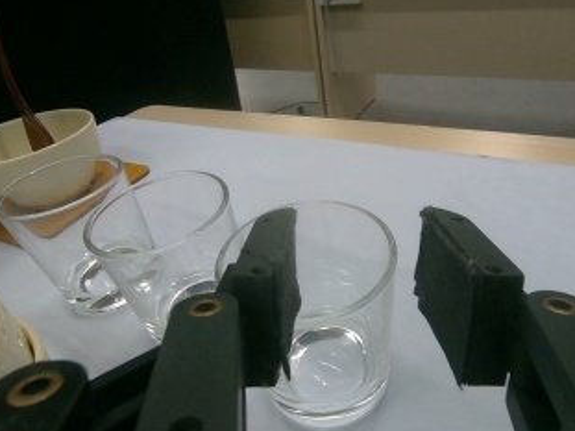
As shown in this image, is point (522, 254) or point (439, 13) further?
point (439, 13)

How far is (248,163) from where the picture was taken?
0.42m

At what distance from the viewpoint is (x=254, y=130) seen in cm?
53.6

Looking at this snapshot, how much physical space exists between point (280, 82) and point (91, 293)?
2.72 m

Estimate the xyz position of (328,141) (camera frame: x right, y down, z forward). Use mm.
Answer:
(45, -80, 434)

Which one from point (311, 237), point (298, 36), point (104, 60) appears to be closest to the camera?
point (311, 237)

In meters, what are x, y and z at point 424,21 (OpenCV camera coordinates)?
(0.503, -0.714, 1.430)

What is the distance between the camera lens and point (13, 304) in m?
0.30

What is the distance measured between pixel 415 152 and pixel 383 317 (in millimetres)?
270

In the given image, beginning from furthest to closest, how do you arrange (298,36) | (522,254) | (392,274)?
1. (298,36)
2. (522,254)
3. (392,274)

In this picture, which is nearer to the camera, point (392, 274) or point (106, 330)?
point (392, 274)

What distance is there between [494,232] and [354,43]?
1.53 m

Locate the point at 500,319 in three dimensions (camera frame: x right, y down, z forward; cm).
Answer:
(3.8, 1.9, 6.9)

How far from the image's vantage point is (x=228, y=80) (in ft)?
5.15

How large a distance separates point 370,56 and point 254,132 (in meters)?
1.32

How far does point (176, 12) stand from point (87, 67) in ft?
1.24

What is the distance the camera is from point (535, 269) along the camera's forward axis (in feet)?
0.79

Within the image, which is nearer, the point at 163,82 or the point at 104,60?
the point at 104,60

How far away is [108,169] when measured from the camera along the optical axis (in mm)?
276

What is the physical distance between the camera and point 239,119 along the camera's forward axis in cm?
57.9

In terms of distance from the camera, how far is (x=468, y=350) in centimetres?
7.2

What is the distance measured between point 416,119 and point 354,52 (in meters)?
0.56

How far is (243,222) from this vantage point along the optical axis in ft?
1.10
